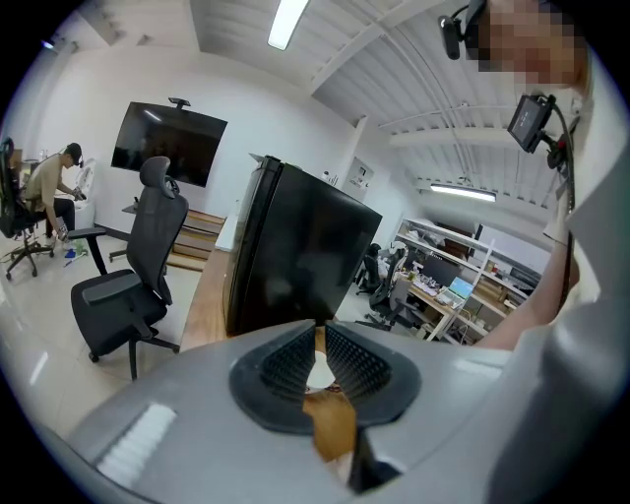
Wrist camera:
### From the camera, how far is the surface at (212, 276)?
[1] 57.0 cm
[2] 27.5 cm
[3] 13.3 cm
1

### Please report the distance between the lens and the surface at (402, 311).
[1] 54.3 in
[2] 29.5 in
1

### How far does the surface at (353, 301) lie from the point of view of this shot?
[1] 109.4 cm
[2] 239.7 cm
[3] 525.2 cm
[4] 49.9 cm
2

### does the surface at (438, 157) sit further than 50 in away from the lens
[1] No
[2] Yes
2

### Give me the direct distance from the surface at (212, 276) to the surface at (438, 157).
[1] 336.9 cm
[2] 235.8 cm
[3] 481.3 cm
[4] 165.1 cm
1

